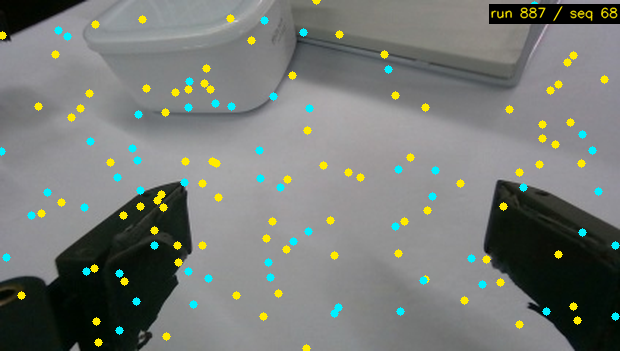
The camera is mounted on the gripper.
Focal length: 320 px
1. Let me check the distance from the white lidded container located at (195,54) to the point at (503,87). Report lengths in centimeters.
18.9
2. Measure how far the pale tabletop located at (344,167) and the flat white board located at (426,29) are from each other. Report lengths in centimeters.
12.7
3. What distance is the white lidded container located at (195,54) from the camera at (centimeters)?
18.4
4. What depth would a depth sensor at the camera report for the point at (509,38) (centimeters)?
20.4
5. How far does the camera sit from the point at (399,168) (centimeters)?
17.2
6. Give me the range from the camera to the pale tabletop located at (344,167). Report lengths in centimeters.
17.9
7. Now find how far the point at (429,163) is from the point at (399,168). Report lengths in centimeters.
1.6
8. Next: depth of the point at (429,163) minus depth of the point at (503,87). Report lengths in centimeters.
-2.7
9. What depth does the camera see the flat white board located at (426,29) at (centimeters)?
22.6
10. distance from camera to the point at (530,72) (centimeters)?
20.2
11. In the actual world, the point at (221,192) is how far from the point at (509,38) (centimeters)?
20.6
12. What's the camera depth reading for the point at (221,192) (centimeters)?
18.4
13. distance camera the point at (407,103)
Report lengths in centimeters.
20.4
